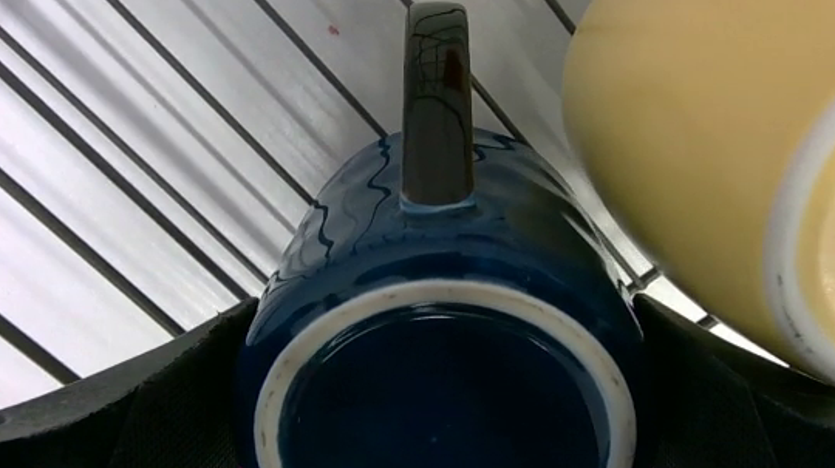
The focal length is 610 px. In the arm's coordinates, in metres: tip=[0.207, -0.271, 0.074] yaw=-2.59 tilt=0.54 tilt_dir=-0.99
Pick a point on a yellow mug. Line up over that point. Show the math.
Yellow mug: at (752, 65)
Spot straight below the gripper: (442, 309)
Offset right in the picture ≈ 0.046 m
Offset up in the picture ≈ 0.061 m
Picture right, in the arm's axes = (cos(yaw), sin(yaw)) = (cos(-2.59), sin(-2.59)) = (-0.852, -0.524)
Picture up, in the arm's axes = (-sin(yaw), cos(yaw)) = (0.524, -0.852)
Move = offset right × picture right + offset up × picture up = 0.046 × (-0.852, -0.524) + 0.061 × (0.524, -0.852) = (-0.007, -0.076) m
Target = tip + move = (0.207, -0.271) + (-0.007, -0.076) = (0.200, -0.347) m
Length of the move = √((-0.007)² + (-0.076)²) = 0.076 m
Lined up before the move (within 0.02 m)? 0.076 ≥ 0.02, so no
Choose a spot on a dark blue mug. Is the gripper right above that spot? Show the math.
Dark blue mug: at (446, 423)
Spot straight below the gripper: (442, 309)
Offset right in the picture ≈ 0.002 m
Offset up in the picture ≈ 0.001 m
Picture right, in the arm's axes = (cos(yaw), sin(yaw)) = (cos(-2.59), sin(-2.59)) = (-0.852, -0.524)
Picture up, in the arm's axes = (-sin(yaw), cos(yaw)) = (0.524, -0.852)
Move = offset right × picture right + offset up × picture up = 0.002 × (-0.852, -0.524) + 0.001 × (0.524, -0.852) = (-0.001, -0.002) m
Target = tip + move = (0.207, -0.271) + (-0.001, -0.002) = (0.206, -0.273) m
Length of the move = √((-0.001)² + (-0.002)²) = 0.002 m
Lined up (within 0.02 m)? 0.002 < 0.02, so yes
